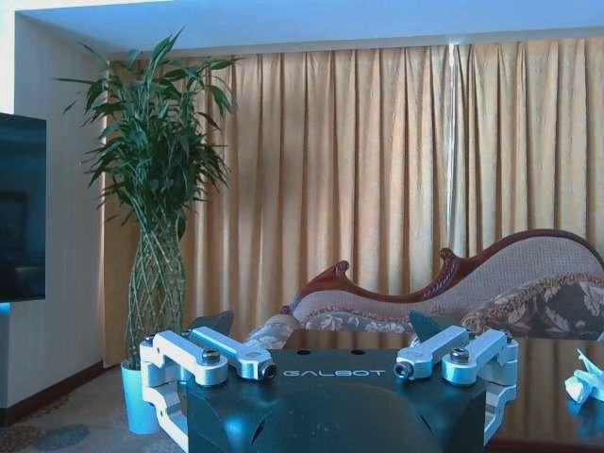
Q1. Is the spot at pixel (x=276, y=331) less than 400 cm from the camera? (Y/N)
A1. Y

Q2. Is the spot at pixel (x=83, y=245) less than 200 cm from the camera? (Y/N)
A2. N

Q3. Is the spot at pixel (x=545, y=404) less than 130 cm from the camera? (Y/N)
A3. Y

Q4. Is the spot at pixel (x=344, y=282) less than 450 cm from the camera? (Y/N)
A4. Y

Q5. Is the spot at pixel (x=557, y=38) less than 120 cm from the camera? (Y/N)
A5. N

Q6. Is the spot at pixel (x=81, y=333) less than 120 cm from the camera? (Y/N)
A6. N

